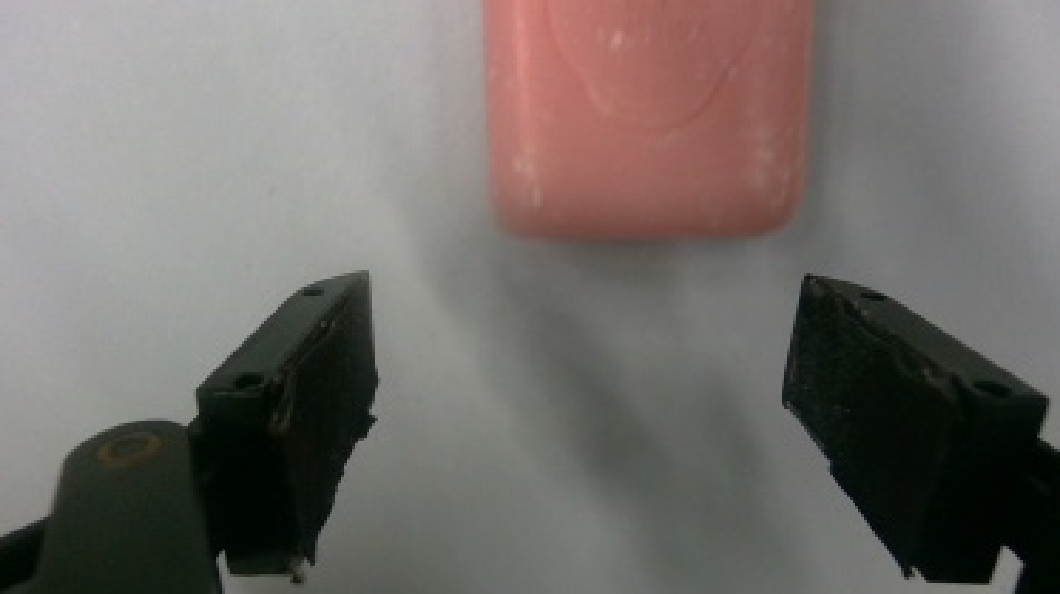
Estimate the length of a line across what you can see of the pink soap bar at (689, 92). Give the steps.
Real span ≈ 4.9 cm
Edge pixels: (490, 92), (805, 92)
Apparent span = 805 - 490 = 315 px
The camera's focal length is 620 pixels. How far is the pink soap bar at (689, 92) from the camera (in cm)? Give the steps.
Depth = focal length * real span / apparent span = 620 * 4.9 / 315 = 9.6 cm
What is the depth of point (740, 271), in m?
0.13
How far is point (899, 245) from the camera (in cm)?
12.8
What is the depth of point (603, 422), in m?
0.14
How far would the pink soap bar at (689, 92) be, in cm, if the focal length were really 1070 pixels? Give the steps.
Depth = focal length * real span / apparent span = 1070 * 4.9 / 315 = 16.6 cm
